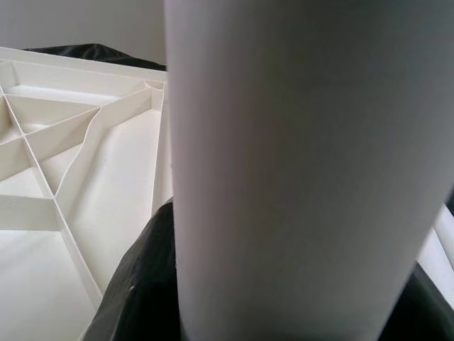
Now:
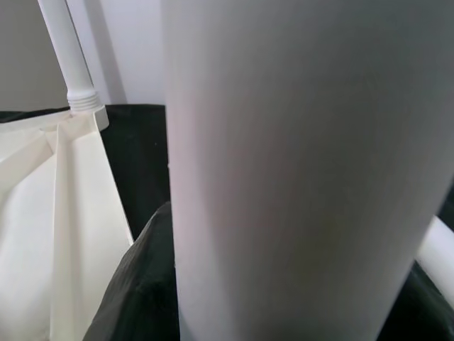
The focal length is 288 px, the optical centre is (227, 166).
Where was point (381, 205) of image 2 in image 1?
out of view
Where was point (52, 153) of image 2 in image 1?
[151, 107]
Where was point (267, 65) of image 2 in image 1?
out of view
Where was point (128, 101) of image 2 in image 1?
hidden
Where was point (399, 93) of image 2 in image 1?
out of view
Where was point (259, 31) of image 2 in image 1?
out of view
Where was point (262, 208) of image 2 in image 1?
out of view
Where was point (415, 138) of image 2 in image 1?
out of view
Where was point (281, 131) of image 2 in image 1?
out of view
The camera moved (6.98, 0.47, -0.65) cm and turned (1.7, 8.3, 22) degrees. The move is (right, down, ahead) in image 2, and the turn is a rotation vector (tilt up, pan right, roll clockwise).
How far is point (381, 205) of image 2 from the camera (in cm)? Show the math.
In image 1: out of view, so can't triangulate
Depth by eye ≈ 5.1 cm
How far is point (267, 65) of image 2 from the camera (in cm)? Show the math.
In image 1: out of view, so can't triangulate
Depth by eye ≈ 4.5 cm
